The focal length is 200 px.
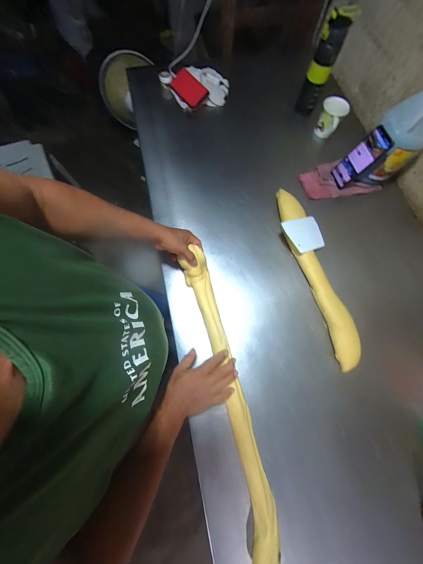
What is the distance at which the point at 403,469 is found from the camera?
0.486 m

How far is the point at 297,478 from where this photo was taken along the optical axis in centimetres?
49.7

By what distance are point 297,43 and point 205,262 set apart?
115.1 cm

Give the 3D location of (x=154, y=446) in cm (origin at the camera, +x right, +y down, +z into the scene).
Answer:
(-10.1, 29.3, 36.3)

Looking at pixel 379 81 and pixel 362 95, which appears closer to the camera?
pixel 379 81

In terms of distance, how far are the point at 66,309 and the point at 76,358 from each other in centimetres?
5.0

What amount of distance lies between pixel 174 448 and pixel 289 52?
207.1 cm

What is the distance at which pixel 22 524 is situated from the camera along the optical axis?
0.140m

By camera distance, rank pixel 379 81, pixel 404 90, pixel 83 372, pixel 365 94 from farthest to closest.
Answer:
pixel 365 94, pixel 379 81, pixel 404 90, pixel 83 372

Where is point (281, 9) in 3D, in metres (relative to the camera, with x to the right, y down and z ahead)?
(0.286, -1.111, 0.832)

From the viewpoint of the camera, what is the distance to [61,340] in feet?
0.636

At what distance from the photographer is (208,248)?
628mm

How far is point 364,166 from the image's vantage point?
0.610 meters

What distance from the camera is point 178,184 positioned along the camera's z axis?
691mm

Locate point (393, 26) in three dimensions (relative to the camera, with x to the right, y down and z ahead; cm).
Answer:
(52.2, -73.5, 58.6)

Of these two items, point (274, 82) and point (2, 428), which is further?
point (274, 82)

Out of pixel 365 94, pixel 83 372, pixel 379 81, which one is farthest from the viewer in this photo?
pixel 365 94

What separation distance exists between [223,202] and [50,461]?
66.8 cm

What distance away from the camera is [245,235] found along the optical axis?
0.639 metres

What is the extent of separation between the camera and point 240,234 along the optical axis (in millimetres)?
640

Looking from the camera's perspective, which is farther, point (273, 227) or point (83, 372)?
point (273, 227)

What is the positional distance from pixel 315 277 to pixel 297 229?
145 millimetres

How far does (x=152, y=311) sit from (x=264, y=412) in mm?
392
